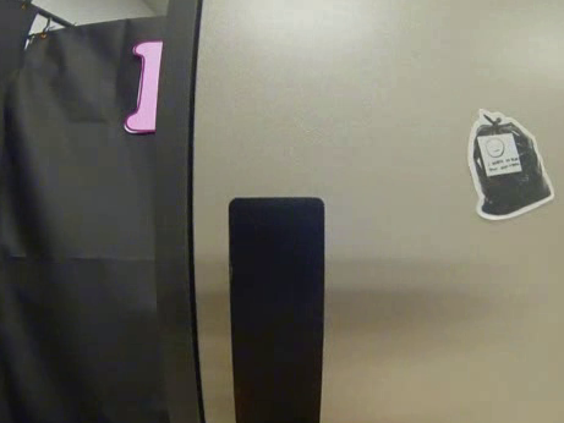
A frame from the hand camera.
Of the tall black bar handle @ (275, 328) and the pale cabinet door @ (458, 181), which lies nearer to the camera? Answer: the tall black bar handle
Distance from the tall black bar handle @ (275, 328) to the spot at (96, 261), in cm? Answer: about 79.8 cm
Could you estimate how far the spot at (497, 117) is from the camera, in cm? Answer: about 15.4 cm
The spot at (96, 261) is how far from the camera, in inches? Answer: about 31.4 in
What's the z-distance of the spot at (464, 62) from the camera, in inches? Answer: about 6.1 in
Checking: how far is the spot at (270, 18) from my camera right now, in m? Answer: about 0.160 m
